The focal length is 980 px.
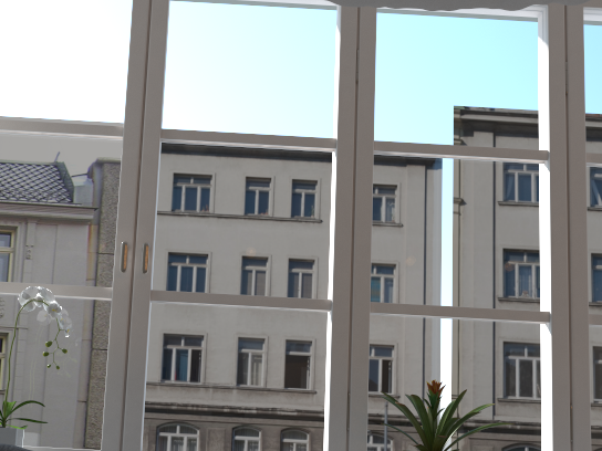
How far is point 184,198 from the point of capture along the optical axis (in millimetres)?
60637

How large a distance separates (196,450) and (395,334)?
13629 millimetres

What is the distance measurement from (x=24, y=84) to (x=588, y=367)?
28.8 meters

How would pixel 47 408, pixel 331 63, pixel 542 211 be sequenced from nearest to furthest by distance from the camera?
pixel 331 63 → pixel 542 211 → pixel 47 408

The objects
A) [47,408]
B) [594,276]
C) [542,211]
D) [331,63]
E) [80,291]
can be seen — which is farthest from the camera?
[47,408]

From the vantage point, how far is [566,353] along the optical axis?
123 inches

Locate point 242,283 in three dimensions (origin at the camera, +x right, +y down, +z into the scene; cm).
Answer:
(-354, 353, 5929)

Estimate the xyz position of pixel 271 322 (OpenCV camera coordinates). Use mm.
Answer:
(-1768, 5809, 58530)

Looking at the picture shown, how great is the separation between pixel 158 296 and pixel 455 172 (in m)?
53.1

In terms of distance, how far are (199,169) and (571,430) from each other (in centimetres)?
5824

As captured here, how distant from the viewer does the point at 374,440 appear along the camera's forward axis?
182 feet

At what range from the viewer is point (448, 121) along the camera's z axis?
28.0m

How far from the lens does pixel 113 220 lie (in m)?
59.8

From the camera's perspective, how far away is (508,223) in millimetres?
53942

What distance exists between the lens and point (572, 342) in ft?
10.3

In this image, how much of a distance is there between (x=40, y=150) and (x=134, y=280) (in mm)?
59817

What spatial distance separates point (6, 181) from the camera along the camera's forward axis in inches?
2372

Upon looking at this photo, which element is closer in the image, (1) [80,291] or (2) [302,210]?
(1) [80,291]

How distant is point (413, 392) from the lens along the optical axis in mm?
55719

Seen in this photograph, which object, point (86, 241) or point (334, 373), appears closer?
point (334, 373)

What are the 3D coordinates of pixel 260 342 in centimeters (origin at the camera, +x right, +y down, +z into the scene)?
(-242, 700, 5838)

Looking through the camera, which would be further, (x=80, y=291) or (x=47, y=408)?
(x=47, y=408)

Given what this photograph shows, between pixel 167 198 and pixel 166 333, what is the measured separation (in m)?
8.43
